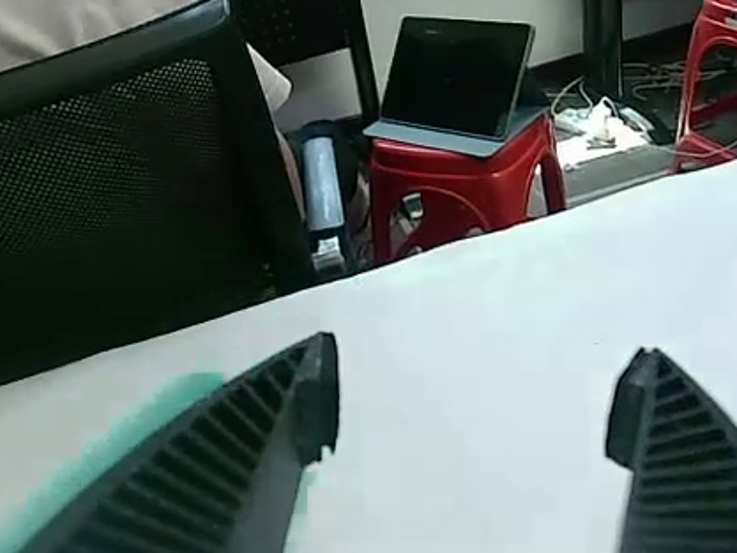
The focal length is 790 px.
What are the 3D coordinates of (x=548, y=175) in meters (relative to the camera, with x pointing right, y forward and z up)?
(0.341, 1.491, 0.191)

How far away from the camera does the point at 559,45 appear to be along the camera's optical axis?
2.341 meters

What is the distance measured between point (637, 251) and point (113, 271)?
389 millimetres

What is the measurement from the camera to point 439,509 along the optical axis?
36.7 cm

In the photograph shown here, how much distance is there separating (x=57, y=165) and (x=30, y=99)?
0.202ft

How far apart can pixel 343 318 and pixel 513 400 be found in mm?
127

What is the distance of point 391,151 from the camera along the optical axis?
137.0 centimetres

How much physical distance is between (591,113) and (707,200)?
5.947 feet

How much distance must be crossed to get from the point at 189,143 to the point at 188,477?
50.1 cm

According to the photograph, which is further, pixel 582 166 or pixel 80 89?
pixel 582 166

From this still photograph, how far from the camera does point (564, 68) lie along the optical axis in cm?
241.5

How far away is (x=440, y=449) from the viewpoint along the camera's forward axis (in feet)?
1.296

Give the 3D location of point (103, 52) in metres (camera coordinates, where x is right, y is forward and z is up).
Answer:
(-0.161, 0.482, 0.137)

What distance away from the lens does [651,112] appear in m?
2.157

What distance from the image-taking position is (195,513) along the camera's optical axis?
0.312ft

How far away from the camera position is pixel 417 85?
1.426 meters

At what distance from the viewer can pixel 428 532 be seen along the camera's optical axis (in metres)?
0.358

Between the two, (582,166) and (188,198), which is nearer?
(188,198)

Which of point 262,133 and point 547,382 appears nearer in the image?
point 547,382

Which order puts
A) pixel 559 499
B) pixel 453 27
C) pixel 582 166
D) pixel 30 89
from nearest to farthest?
pixel 559 499, pixel 30 89, pixel 453 27, pixel 582 166

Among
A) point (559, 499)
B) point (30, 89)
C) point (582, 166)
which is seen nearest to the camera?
point (559, 499)

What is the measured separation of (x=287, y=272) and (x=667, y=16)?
1.994 metres

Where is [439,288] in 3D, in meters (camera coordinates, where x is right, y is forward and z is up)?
(0.044, 0.500, -0.008)
